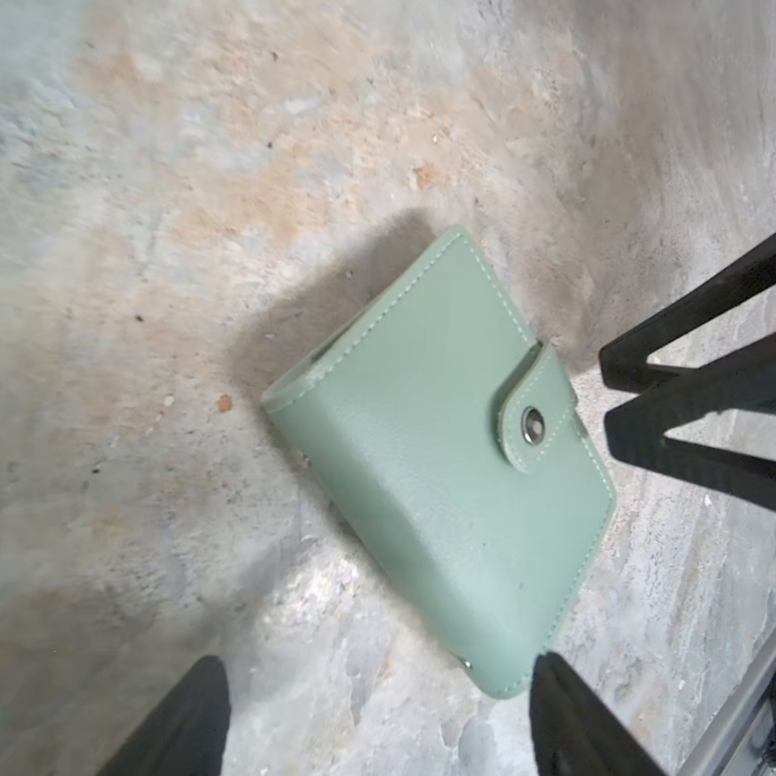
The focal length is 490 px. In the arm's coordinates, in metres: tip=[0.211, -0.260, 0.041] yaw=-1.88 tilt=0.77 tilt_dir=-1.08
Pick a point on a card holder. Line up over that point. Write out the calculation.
Card holder: pixel (431, 446)
Where the gripper would land: (290, 621)
Error right in the picture ≈ 0.027 m
Error up in the picture ≈ 0.040 m
Picture right, in the arm's axes = (cos(yaw), sin(yaw)) = (cos(-1.88), sin(-1.88)) = (-0.304, -0.953)
Picture up, in the arm's axes = (-sin(yaw), cos(yaw)) = (0.953, -0.304)
Move = error right * picture right + error up * picture up = 0.027 * (-0.304, -0.953) + 0.040 * (0.953, -0.304) = (0.030, -0.038) m
Goal = tip + move = (0.211, -0.260) + (0.030, -0.038) = (0.241, -0.298) m
Length of the move = sqrt(0.030^2 + (-0.038)^2) = 0.048 m
Lined up before the move (within 0.02 m)? 0.048 >= 0.02, so no
